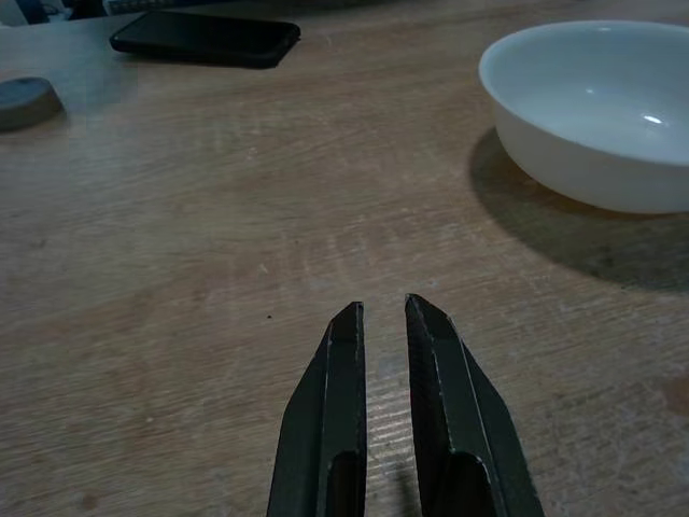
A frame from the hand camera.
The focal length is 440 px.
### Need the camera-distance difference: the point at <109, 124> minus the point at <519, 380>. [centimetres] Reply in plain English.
The point at <109, 124> sits deeper in the scene than the point at <519, 380>, by 13.6 cm.

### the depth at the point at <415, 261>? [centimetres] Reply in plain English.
The camera is separated from the point at <415, 261> by 18.9 cm.

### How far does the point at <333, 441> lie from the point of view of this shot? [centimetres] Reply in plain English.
Relative to the camera, the point at <333, 441> sits at a depth of 6.6 cm.

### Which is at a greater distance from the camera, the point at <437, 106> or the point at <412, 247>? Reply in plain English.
Between the point at <437, 106> and the point at <412, 247>, the one lying at greater depth is the point at <437, 106>.

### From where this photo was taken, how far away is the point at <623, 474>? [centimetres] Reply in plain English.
In this image, the depth of the point at <623, 474> is roughly 12.8 cm.

